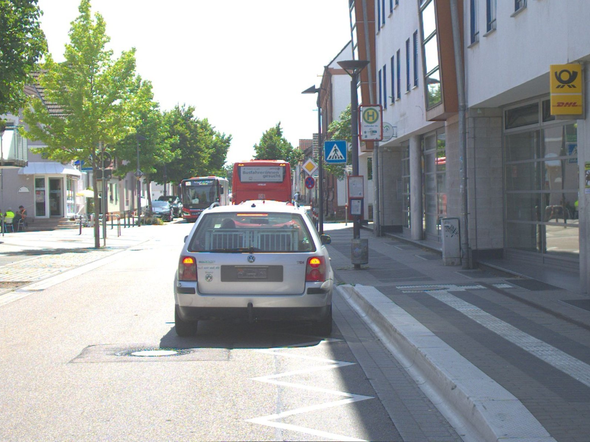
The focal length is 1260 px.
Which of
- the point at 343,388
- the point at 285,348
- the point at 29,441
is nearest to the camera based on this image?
the point at 29,441

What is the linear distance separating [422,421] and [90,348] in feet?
17.3

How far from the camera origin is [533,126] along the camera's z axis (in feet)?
77.5

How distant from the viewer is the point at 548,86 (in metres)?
19.8

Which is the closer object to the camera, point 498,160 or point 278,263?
point 278,263

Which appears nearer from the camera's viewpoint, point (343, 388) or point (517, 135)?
point (343, 388)

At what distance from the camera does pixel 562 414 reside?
26.3ft

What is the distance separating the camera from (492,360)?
34.7 ft

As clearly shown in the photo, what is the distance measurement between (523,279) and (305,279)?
29.1ft

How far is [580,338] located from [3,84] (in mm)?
13655

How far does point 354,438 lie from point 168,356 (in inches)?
179

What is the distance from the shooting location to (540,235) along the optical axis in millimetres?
25035

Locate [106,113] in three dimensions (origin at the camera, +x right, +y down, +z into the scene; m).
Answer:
(-6.18, -3.50, 41.24)

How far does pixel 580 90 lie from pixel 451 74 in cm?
901

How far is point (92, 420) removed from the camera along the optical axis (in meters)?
8.72

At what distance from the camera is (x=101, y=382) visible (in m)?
10.6

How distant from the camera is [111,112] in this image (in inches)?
1647

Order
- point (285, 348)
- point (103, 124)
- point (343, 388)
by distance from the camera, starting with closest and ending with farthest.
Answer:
point (343, 388), point (285, 348), point (103, 124)

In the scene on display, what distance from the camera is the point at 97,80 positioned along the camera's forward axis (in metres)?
41.7

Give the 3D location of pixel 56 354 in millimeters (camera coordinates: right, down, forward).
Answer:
(-2370, 1317, 12537)

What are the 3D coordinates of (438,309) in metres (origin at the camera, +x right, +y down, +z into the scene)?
(1.73, 1.07, 15.24)

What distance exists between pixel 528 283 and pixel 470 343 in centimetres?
738
